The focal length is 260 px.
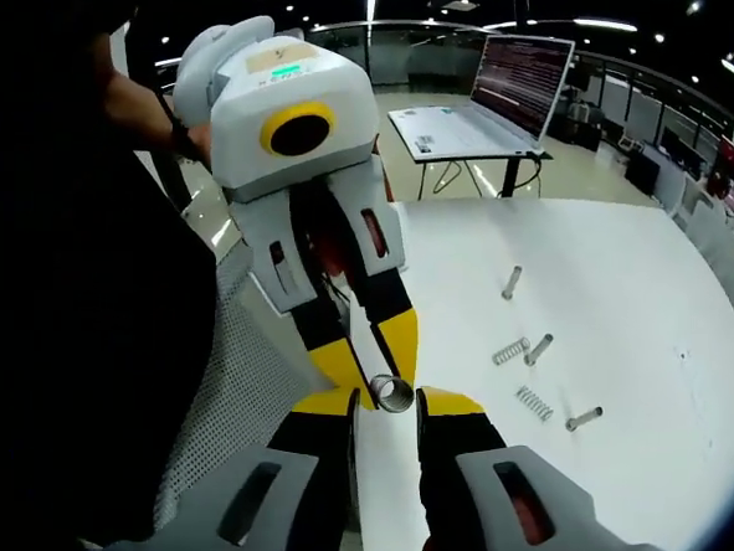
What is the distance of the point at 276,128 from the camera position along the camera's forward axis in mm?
73

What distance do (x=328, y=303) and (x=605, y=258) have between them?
22.00 inches

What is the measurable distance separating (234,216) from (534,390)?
0.34 m

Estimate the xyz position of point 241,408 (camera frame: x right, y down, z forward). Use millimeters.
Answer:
(-107, 112, 184)

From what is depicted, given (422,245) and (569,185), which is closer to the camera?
(422,245)

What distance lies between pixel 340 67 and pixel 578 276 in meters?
0.48

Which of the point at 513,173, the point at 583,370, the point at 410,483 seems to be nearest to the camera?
the point at 410,483

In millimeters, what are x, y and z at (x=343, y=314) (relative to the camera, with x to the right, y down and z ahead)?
(-32, 53, 354)

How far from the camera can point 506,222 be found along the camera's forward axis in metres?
0.47

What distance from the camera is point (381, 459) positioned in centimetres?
22.1

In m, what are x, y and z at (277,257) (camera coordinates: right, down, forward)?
(-0.045, -0.009, 0.126)

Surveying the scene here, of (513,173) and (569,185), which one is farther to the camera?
(569,185)

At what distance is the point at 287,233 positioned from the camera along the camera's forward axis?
4.92 inches

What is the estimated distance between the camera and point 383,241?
13.3cm

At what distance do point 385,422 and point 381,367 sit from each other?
2.64 inches

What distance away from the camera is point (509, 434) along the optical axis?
0.21 metres

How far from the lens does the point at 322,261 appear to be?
14.9 centimetres

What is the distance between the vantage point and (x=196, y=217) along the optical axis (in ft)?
7.41

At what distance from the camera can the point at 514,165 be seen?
0.59 meters

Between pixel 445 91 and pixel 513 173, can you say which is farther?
pixel 445 91

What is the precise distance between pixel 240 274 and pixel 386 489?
9.97 inches

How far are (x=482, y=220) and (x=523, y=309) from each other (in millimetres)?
218

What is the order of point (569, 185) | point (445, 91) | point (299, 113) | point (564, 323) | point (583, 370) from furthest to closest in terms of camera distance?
1. point (445, 91)
2. point (569, 185)
3. point (564, 323)
4. point (583, 370)
5. point (299, 113)
